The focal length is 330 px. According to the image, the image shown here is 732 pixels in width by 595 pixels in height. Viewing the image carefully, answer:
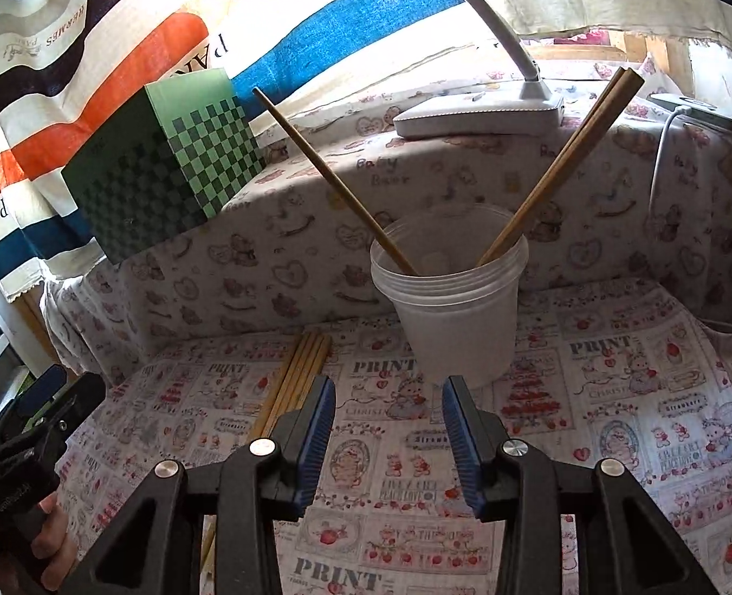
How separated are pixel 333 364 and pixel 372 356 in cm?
3.6

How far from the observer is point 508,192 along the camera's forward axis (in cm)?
22.1

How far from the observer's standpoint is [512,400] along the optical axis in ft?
0.666

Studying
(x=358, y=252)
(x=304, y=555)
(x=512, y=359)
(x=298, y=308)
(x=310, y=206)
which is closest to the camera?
(x=304, y=555)

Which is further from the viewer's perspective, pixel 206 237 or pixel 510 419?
pixel 206 237

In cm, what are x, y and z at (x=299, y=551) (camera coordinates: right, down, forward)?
(-4.4, 15.6, 15.8)

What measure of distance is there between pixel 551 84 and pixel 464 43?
9.9 centimetres

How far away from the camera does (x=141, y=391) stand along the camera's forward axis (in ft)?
1.129

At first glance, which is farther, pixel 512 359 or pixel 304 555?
pixel 512 359

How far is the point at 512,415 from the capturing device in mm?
193

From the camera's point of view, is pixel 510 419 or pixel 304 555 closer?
pixel 304 555

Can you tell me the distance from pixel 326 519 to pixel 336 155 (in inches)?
11.09

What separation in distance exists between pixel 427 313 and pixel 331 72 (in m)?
0.268

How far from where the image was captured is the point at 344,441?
220 mm

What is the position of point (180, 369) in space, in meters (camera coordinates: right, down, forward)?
(-0.227, 0.087, 0.353)

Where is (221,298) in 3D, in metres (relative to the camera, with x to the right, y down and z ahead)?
(-0.155, 0.001, 0.335)

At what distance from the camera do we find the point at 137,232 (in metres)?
0.268

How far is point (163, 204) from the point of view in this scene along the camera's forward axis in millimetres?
244

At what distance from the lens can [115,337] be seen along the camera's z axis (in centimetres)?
44.2

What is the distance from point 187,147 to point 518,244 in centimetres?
25.8

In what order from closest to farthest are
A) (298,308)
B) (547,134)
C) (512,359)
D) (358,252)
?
(547,134) < (512,359) < (358,252) < (298,308)

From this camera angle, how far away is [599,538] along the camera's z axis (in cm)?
4.5

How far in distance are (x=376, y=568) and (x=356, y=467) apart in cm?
7.2
